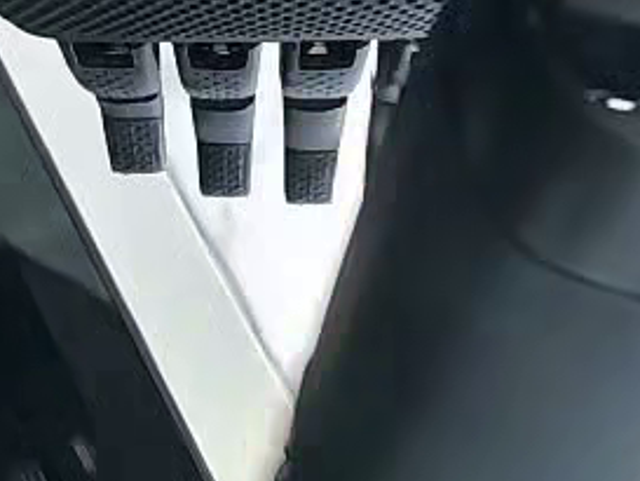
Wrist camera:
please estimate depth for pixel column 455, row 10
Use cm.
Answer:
6.1 centimeters
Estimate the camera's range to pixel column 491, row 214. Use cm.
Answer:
6.1 centimeters
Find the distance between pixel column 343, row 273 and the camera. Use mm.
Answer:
79 millimeters
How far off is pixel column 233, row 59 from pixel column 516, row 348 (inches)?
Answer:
3.2 inches
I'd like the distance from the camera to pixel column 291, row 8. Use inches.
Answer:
3.2 inches
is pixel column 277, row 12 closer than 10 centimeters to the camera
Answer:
yes
